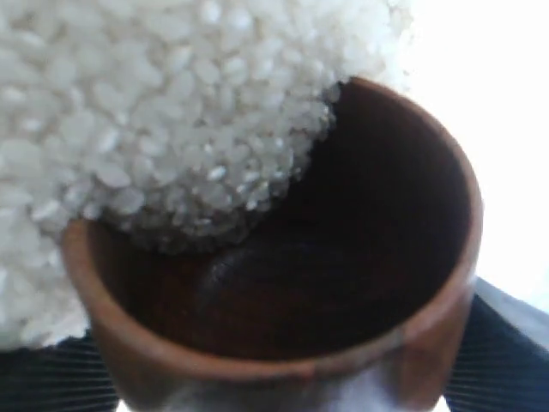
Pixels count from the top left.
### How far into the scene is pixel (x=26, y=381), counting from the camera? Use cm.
Approximately 7.1 centimetres

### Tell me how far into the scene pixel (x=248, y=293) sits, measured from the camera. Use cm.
Approximately 12.0 centimetres

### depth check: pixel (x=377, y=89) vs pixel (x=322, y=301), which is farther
Pixel (x=322, y=301)

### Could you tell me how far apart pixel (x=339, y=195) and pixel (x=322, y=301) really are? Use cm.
Approximately 3.0 centimetres

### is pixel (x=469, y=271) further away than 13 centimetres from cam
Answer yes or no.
No

